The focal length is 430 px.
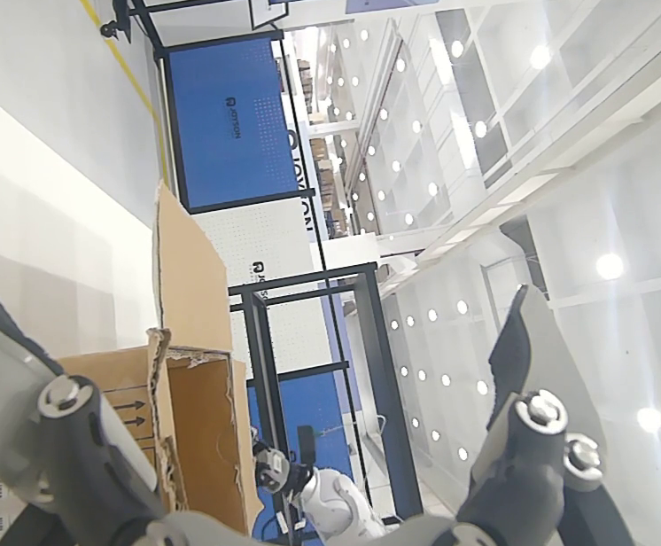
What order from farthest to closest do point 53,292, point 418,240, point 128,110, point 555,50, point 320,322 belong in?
point 418,240 → point 555,50 → point 320,322 → point 128,110 → point 53,292

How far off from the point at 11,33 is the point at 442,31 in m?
4.933

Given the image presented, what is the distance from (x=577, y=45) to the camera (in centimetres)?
483.9

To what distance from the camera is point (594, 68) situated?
15.937 feet

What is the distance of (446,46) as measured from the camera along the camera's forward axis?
17.197 ft

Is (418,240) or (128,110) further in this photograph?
(418,240)

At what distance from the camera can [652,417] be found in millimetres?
4782

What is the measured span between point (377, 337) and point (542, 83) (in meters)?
5.170

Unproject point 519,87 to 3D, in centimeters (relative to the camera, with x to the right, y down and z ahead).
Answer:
(223.4, -219.1, 501.8)

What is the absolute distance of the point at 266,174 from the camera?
3.550 m

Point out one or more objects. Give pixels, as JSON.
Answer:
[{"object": "box", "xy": [193, 417]}]

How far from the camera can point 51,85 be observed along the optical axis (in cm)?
174.0

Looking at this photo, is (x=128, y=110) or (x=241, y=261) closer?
(x=128, y=110)

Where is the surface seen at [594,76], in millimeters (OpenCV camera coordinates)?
(2981, -2217, 4775)

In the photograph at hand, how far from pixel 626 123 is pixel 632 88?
1.965 feet

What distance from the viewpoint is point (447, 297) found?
20.694ft

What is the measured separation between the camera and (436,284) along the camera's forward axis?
643.8cm

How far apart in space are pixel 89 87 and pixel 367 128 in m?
4.119
